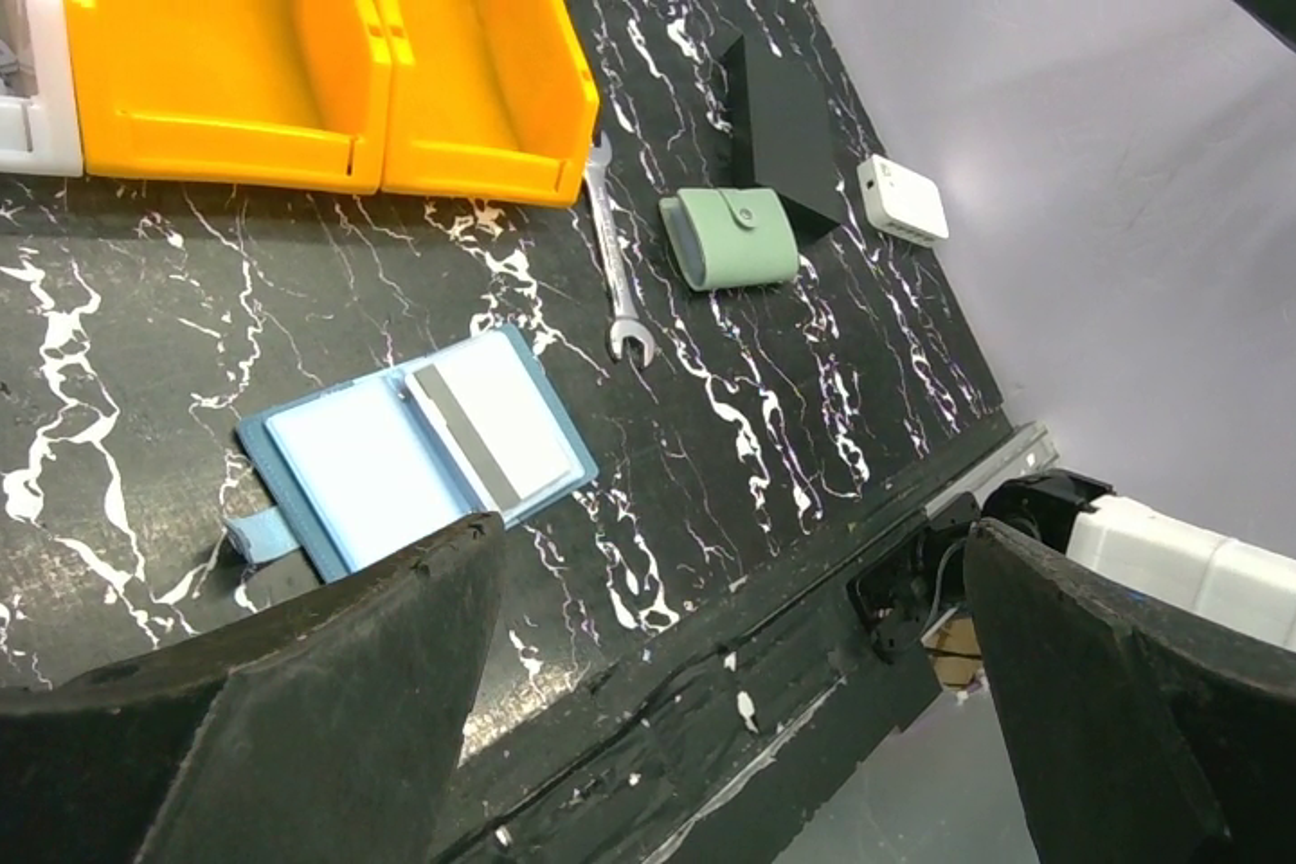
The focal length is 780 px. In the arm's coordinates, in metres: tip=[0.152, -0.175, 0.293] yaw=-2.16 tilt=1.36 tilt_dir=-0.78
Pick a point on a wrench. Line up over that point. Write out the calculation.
Wrench: at (627, 332)
Spot straight below the gripper: (327, 670)
Offset right in the picture ≈ 0.137 m
Offset up in the picture ≈ 0.226 m
Picture right, in the arm's axes = (cos(yaw), sin(yaw)) = (cos(-2.16), sin(-2.16)) = (-0.556, -0.831)
Picture up, in the arm's axes = (-sin(yaw), cos(yaw)) = (0.831, -0.556)
Move = offset right * picture right + offset up * picture up = 0.137 * (-0.556, -0.831) + 0.226 * (0.831, -0.556) = (0.112, -0.240) m
Target = tip + move = (0.152, -0.175) + (0.112, -0.240) = (0.264, -0.415) m
Distance to move = sqrt(0.112^2 + (-0.240)^2) = 0.265 m
Lined up to begin with (within 0.02 m)? 0.265 >= 0.02, so no
